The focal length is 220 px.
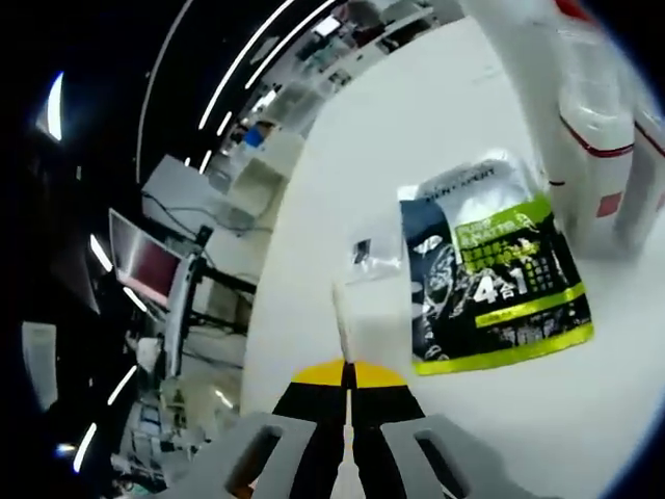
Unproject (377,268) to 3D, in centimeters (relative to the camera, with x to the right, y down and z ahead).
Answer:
(2.7, 0.7, 19.1)

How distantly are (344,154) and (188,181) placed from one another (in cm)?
416.4

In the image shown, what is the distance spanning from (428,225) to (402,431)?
0.144 meters

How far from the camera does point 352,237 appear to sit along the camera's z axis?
235mm

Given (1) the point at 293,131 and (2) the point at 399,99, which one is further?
(1) the point at 293,131

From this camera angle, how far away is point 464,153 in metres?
0.163

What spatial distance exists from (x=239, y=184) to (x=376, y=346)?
3.300 metres

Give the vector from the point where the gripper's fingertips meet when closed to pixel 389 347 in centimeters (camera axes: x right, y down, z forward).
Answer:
(2.0, 0.9, 2.3)

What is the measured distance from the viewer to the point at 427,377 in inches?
4.72

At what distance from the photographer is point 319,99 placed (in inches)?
52.53

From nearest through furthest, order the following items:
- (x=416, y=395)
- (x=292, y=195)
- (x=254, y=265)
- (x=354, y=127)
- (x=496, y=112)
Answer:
1. (x=416, y=395)
2. (x=496, y=112)
3. (x=354, y=127)
4. (x=292, y=195)
5. (x=254, y=265)

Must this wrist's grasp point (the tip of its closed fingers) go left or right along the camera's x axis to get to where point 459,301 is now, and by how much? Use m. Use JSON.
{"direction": "right", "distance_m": 0.058}

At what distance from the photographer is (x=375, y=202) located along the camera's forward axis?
23.1 centimetres

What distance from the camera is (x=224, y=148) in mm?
3940

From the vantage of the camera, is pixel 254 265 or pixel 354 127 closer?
pixel 354 127

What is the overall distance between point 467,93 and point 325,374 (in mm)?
323

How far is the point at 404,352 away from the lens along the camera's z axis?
0.460 feet

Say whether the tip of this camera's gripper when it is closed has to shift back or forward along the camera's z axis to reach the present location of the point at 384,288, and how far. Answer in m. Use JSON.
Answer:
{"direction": "forward", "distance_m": 0.049}

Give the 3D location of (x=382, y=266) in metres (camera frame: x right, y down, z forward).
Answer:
(0.031, 0.005, 0.187)

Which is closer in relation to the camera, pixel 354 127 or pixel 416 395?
pixel 416 395

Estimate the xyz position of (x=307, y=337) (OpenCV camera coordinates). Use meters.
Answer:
(-0.042, 0.083, 0.224)

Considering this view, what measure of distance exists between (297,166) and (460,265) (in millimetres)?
506

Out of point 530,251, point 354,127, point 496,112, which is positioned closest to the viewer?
point 530,251

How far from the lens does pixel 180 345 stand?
0.294m

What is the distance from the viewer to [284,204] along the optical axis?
467 mm

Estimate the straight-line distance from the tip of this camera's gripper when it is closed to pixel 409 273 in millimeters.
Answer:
69

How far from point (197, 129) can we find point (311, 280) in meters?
5.311
